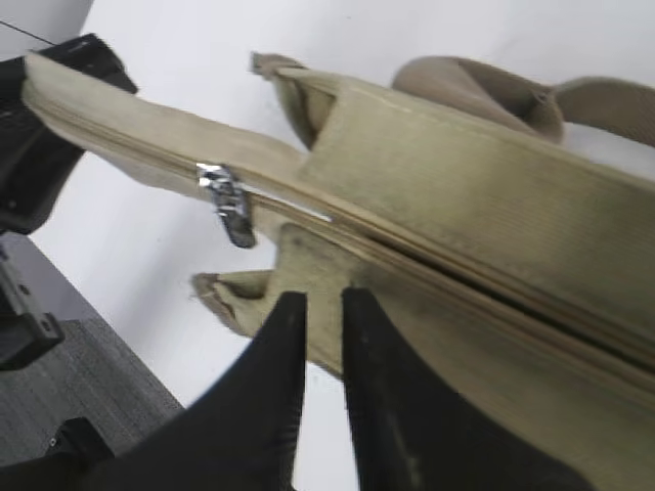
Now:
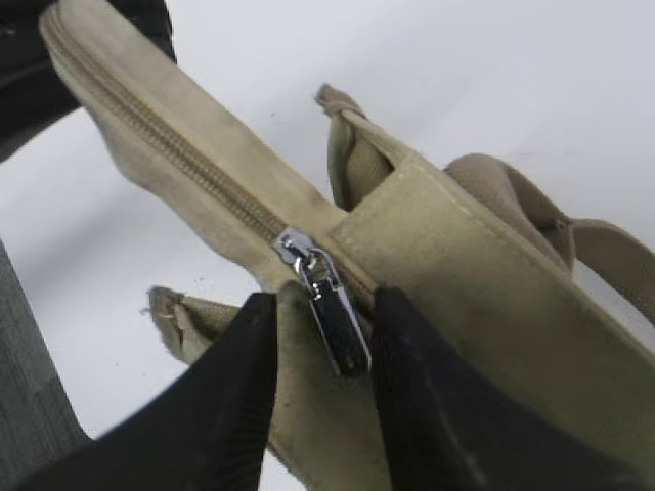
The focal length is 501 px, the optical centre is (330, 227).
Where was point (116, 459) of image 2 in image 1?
on the gripper
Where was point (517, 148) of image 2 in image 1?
[489, 38]
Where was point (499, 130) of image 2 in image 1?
[467, 28]
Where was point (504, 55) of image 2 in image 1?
out of view
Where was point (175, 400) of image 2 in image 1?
on the gripper
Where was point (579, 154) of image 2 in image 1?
[551, 18]
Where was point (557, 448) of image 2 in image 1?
on the gripper
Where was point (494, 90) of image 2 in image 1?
out of view
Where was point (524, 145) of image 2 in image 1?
[495, 32]
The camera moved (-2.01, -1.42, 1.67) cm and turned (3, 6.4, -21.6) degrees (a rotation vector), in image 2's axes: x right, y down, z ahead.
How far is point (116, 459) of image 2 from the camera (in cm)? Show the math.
Match in image 1: it moves with the camera, so can't triangulate
Depth by eye ≈ 6.0 cm
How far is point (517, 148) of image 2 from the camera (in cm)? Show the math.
Match in image 1: (489, 38)
Lens distortion: small
Without the rotation = (489, 38) rotated by (-3, -6.4, 21.6) degrees = (479, 130)
Shift in x = 479 - 517 = -38 px
Pixels from centre = 479 - 330 = 149 px
Depth = (focal length × move right - pixels from centre × move ahead) / shift = (501 × (-2.01) - 149 × 1.67) / (-38) = (-1007.01 - 248.83) / (-38) = -1255.84 / (-38) = 33.0 cm
